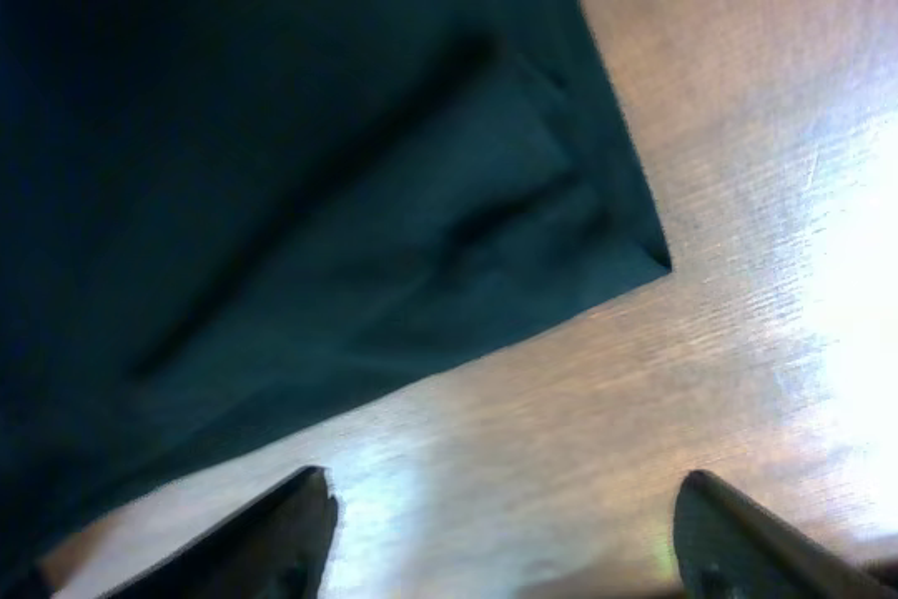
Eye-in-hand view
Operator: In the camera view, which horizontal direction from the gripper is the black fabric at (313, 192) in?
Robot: left
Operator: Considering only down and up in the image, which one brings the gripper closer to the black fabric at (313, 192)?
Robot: up
